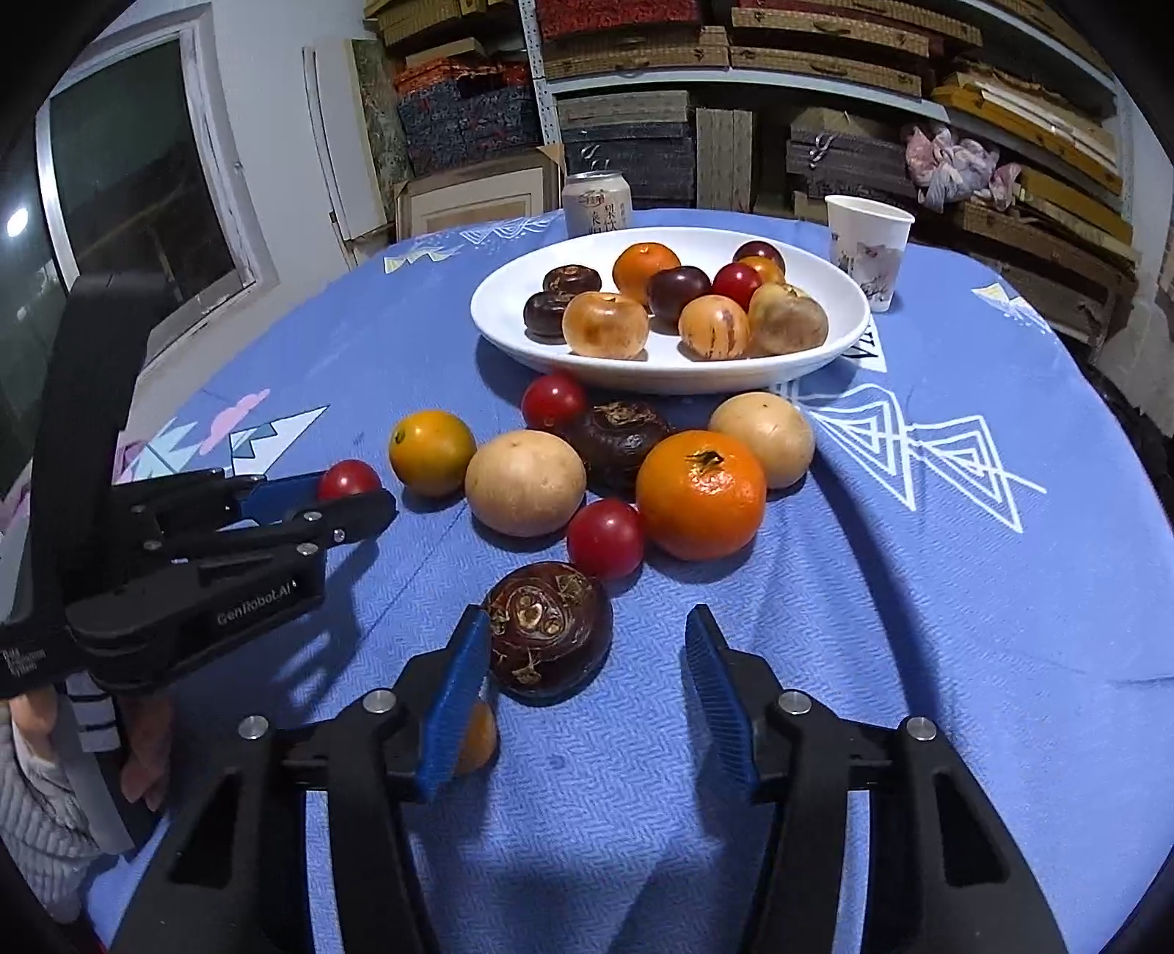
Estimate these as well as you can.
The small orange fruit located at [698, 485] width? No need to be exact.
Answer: Probably around 4 centimetres.
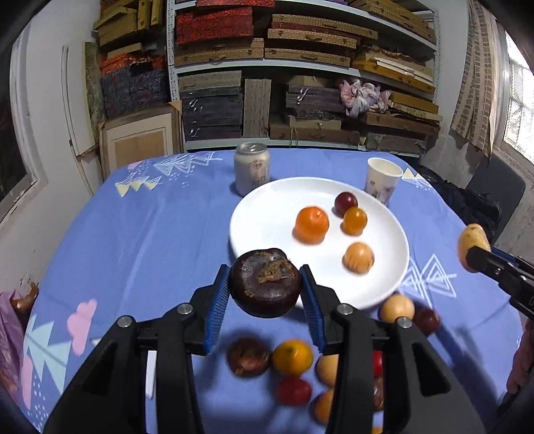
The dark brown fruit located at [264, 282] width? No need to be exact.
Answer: Probably around 4 centimetres.
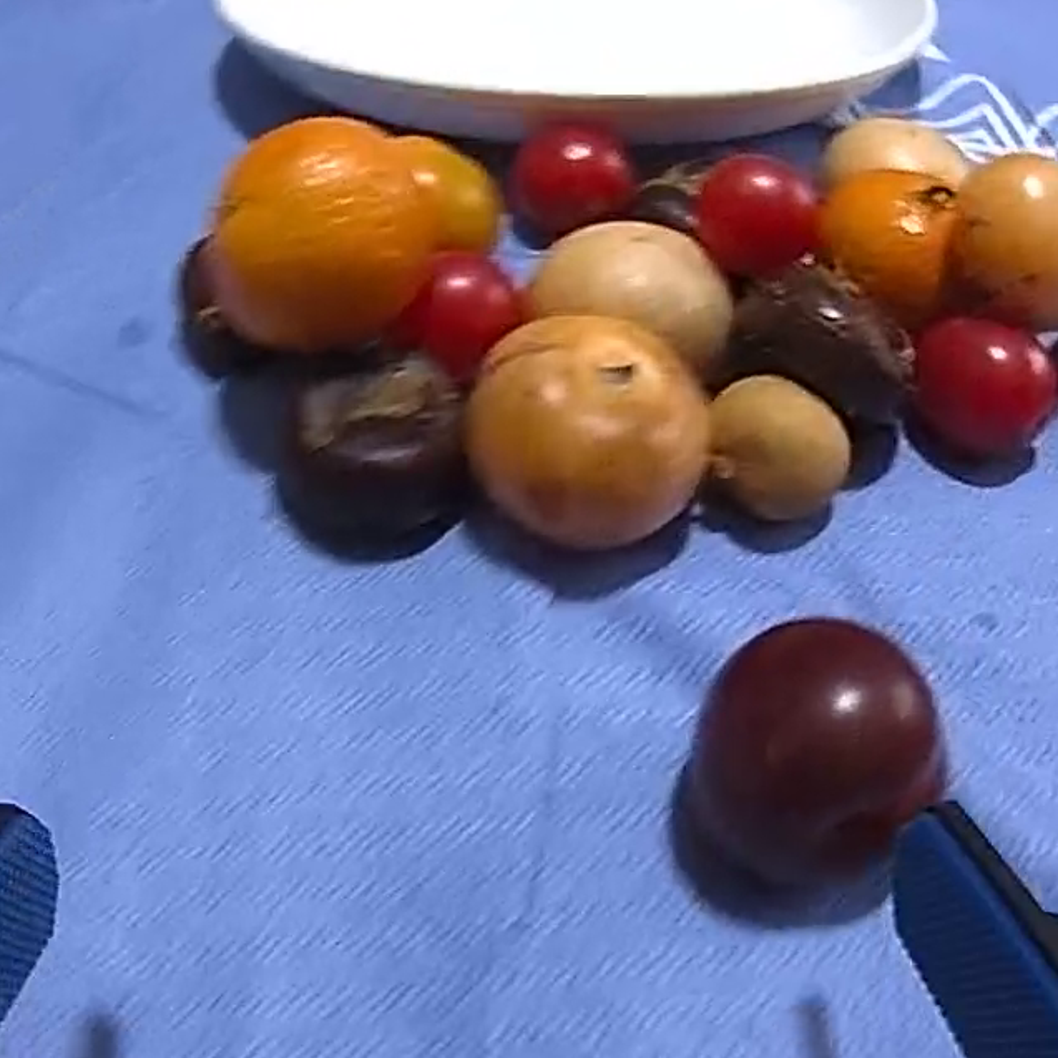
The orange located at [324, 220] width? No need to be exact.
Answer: Probably around 4 centimetres.
